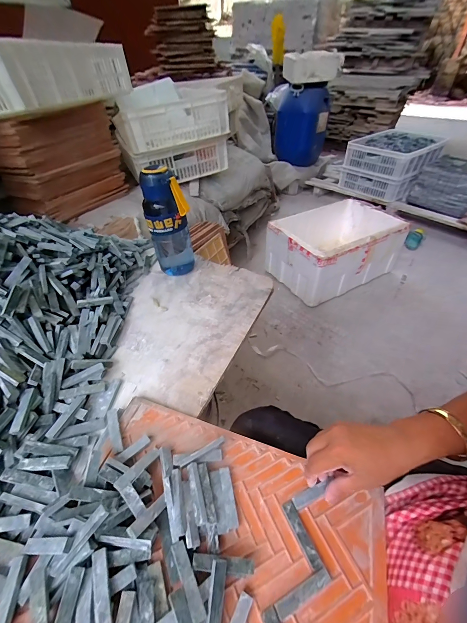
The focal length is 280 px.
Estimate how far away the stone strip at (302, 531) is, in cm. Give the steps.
Edges: (286, 502), (319, 570)
True size ≈ 8.4 cm
Size in pixels = √((319 - 286)² + (570 - 502)²) = 76 px
Distance from the camera = focal length · true size / size in pixels = 280 · 8.4 / 76 = 30.9 cm
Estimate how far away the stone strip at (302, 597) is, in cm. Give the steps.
Edges: (277, 614), (328, 573)
True size ≈ 6.6 cm
Size in pixels = √((328 - 277)² + (614 - 573)²) = 65 px
Distance from the camera = focal length · true size / size in pixels = 280 · 6.6 / 65 = 28.4 cm
